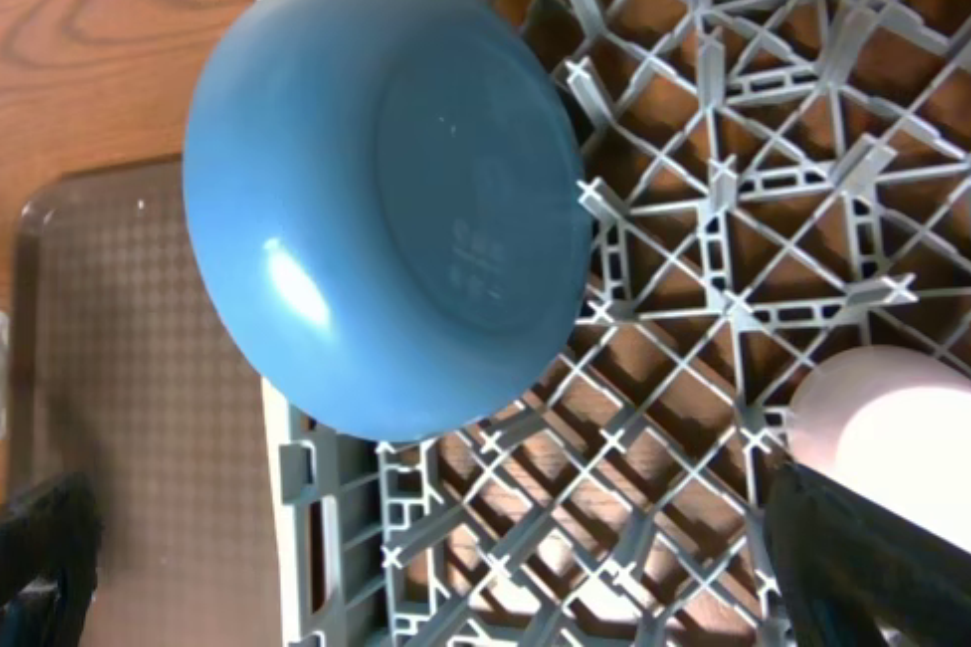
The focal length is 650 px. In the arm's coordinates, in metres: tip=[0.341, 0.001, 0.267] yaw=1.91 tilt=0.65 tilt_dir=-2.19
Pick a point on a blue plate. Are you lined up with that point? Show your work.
Blue plate: at (385, 210)
Where the gripper would land if lowered straight down: (644, 393)
Gap right in the image ≈ -0.060 m
Gap up in the image ≈ 0.069 m
Image right, in the arm's axes = (cos(yaw), sin(yaw)) = (cos(1.91), sin(1.91)) = (-0.333, 0.943)
Image up, in the arm's axes = (-sin(yaw), cos(yaw)) = (-0.943, -0.333)
Move = gap right * image right + gap up * image up = -0.060 * (-0.333, 0.943) + 0.069 * (-0.943, -0.333) = (-0.045, -0.080) m
New position = tip + move = (0.341, 0.001) + (-0.045, -0.080) = (0.296, -0.079) m
Distance to move = sqrt((-0.045)^2 + (-0.080)^2) = 0.092 m
Lined up (within 0.02 m)? 0.092 >= 0.02, so no
